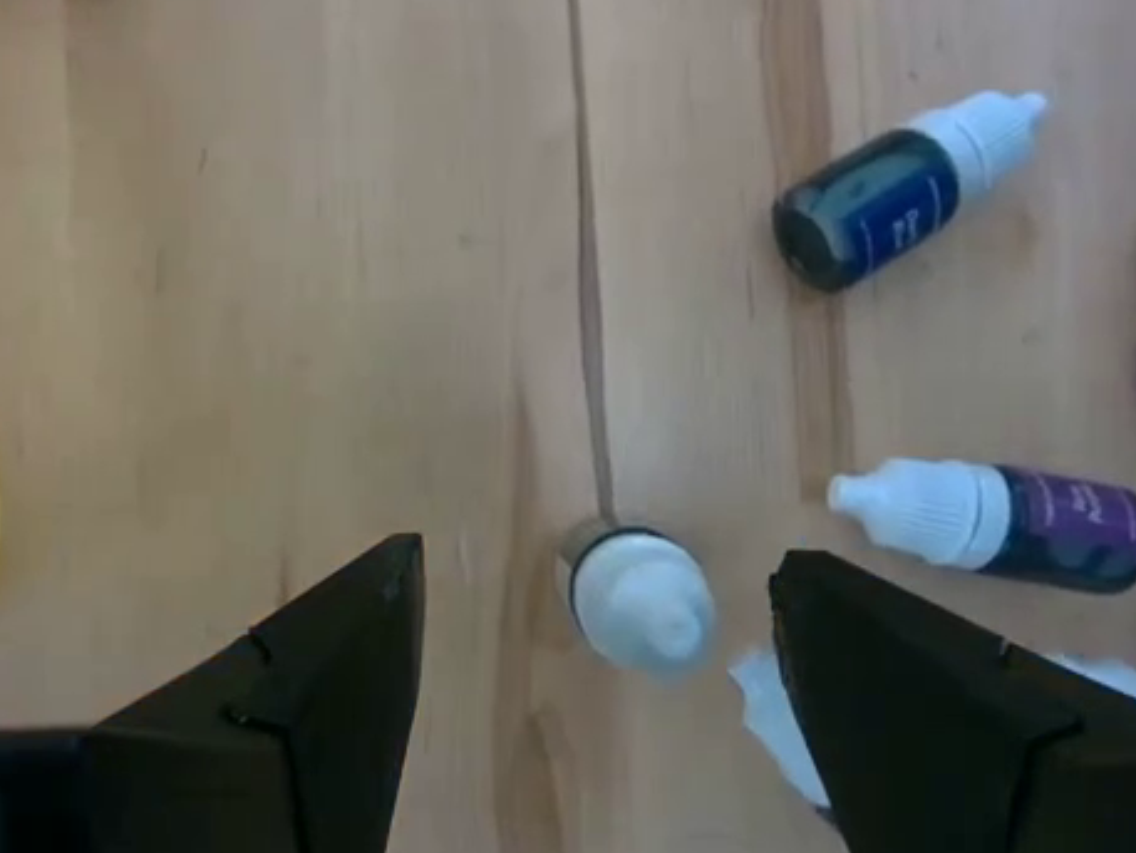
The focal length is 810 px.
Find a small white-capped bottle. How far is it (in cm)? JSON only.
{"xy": [631, 578], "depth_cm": 9.9}
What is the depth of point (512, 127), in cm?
13.8
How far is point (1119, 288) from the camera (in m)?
0.145
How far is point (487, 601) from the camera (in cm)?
13.6
